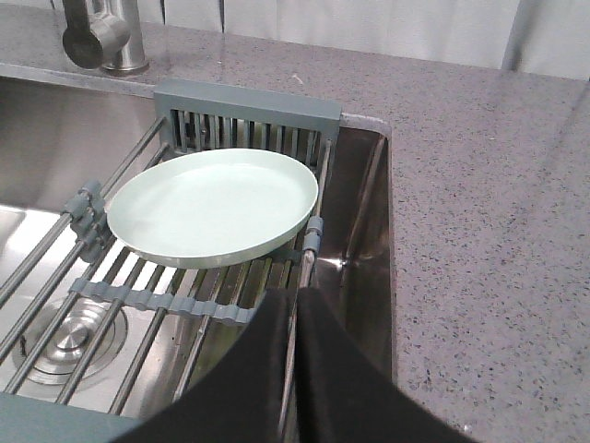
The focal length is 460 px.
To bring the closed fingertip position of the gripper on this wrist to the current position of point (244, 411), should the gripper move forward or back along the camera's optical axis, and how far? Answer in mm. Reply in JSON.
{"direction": "back", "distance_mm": 56}

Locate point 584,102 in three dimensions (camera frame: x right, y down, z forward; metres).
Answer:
(0.335, -0.119, 0.529)

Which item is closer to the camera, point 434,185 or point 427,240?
point 427,240

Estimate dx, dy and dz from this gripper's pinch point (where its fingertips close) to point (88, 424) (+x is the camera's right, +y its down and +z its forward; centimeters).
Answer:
(-9.4, 6.9, 9.0)

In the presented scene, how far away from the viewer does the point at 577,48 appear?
1.840ft

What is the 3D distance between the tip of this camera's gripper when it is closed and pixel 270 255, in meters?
0.288

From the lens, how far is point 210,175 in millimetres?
467

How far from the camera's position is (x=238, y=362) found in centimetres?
8.0

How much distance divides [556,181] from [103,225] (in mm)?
388

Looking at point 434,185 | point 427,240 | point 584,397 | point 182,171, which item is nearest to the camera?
point 584,397

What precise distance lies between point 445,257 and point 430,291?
1.41 inches

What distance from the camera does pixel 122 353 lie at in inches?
18.46

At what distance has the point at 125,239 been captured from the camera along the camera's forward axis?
0.371 meters

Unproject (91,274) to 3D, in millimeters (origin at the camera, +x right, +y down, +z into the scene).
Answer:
(-166, 56, 378)

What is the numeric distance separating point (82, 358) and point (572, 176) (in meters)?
0.421

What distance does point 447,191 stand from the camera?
378 millimetres

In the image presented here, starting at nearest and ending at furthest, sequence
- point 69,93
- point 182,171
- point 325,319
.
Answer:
1. point 325,319
2. point 182,171
3. point 69,93

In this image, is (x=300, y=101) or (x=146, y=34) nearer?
(x=300, y=101)

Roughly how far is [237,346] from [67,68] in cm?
51.3

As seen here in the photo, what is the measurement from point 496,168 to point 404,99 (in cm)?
14.1

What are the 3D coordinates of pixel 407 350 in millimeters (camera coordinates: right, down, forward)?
(64, 81, 257)

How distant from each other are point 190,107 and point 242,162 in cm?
7.9

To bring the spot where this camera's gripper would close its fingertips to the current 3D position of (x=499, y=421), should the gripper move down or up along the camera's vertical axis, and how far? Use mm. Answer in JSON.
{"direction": "down", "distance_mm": 74}

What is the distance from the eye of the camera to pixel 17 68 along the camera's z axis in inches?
19.85

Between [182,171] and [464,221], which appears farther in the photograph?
[182,171]

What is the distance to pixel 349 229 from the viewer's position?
54.6 cm

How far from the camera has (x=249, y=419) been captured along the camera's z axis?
6.2cm
